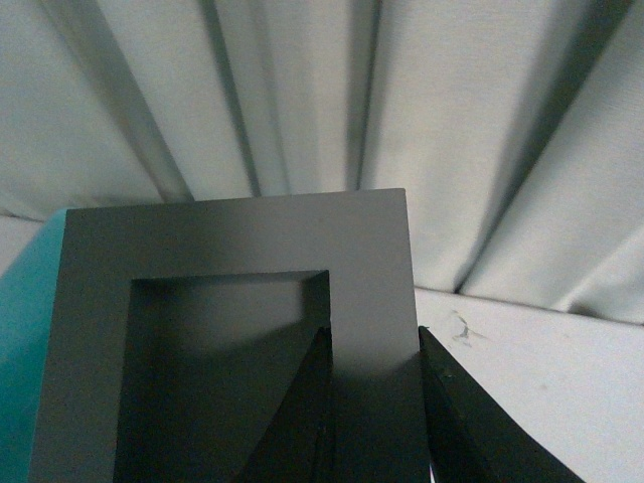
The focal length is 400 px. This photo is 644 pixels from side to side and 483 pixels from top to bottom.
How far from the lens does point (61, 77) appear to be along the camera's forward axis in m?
0.290

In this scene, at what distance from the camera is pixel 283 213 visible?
0.101 meters

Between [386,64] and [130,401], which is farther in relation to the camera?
[386,64]

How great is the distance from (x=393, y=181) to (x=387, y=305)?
8.29 inches

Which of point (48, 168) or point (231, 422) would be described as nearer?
point (231, 422)

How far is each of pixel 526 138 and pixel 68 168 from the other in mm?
394

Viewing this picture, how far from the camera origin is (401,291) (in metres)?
0.094

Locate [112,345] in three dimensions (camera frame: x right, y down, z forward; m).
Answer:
(-0.050, 0.024, 0.095)

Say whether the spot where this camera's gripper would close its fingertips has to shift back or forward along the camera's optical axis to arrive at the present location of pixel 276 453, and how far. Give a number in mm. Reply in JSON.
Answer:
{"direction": "back", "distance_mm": 38}

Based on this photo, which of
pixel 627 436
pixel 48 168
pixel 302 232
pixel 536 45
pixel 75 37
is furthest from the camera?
pixel 48 168

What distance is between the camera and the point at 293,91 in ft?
0.789

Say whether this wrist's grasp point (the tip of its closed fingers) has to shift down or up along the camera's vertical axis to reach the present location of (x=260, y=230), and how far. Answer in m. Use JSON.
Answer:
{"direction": "up", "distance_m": 0.026}

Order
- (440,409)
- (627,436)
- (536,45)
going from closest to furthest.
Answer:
(440,409), (536,45), (627,436)

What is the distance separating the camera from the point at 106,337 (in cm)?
9.5

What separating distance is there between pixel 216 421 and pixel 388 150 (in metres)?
0.206

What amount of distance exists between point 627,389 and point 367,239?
0.390m

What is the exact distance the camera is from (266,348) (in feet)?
0.350

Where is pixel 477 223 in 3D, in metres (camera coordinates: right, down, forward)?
(0.126, -0.018, 0.327)

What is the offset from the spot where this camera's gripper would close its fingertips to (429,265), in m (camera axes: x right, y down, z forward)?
(0.096, -0.004, 0.290)

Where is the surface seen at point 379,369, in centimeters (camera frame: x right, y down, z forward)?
(1.2, 2.7, 8.7)

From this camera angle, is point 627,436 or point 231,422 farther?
point 627,436

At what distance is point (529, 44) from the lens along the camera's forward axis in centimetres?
20.7

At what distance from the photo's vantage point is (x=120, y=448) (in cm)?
9.1

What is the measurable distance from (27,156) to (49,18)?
165 millimetres

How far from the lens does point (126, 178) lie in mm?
380

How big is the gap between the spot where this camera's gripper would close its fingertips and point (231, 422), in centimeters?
3.9

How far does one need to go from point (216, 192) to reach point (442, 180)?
0.190m
